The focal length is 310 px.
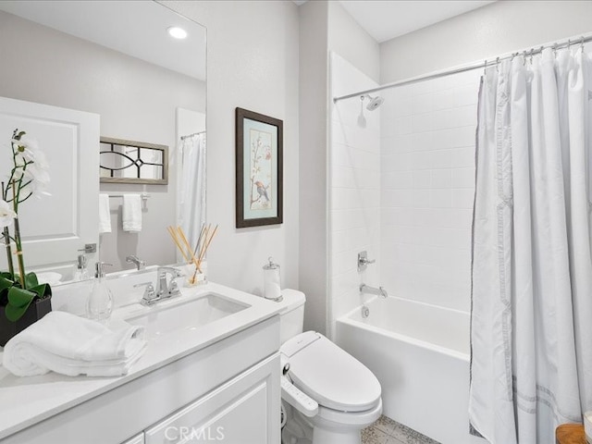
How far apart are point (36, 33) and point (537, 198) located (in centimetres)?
199

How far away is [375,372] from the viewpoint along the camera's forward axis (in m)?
1.93

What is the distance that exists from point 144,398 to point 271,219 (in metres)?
1.23

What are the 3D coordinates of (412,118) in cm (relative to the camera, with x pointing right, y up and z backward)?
(91, 81, -246)

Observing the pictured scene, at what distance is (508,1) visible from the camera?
2.02m

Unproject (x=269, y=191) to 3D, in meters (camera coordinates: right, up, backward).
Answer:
(-0.16, 0.19, -1.92)

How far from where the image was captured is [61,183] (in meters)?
1.12

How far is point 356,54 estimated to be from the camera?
7.49 feet

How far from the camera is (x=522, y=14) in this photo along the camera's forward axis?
1.98 meters

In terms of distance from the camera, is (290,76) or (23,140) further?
(290,76)

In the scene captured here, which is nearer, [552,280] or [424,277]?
[552,280]

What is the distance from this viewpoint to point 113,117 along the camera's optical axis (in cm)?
125

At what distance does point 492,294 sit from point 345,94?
150 cm

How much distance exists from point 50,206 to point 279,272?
48.3 inches

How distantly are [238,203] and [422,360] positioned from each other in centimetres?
134

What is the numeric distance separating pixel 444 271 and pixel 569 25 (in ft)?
5.45

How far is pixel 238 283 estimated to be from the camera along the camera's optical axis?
1.76m

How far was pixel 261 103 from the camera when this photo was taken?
1.87 metres

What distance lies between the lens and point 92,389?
0.71 meters

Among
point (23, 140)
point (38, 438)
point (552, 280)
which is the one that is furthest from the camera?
point (552, 280)

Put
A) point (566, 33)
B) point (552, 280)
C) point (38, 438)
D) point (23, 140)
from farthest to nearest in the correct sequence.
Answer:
point (566, 33)
point (552, 280)
point (23, 140)
point (38, 438)

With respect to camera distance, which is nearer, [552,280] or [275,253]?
[552,280]

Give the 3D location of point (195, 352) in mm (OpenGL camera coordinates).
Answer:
(-296, -386, -928)
